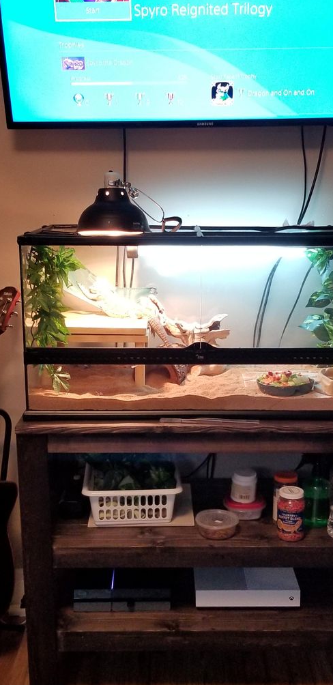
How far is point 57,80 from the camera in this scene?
193 centimetres

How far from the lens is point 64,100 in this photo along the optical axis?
76.5 inches

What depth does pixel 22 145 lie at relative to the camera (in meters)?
2.08

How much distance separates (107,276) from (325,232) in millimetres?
577

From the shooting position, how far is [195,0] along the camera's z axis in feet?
6.14

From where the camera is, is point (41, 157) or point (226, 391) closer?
point (226, 391)

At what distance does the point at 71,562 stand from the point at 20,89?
4.13ft

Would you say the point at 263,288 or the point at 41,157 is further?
the point at 41,157

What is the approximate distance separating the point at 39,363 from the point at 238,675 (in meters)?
1.06

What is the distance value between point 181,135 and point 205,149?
0.25ft

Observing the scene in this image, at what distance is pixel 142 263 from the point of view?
176cm

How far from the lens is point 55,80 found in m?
1.93

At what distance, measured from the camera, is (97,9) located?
1.88m

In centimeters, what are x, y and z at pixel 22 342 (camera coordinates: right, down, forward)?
(-45, 0, 219)

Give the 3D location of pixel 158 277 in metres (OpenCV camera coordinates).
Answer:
(-0.02, -0.16, 1.74)

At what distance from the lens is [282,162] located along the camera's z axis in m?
2.07

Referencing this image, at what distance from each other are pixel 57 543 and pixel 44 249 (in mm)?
745

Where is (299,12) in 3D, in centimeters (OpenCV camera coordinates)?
(34, -84, 187)

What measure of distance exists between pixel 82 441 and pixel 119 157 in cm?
85

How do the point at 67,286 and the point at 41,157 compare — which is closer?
the point at 67,286

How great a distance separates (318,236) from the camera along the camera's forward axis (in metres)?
1.65
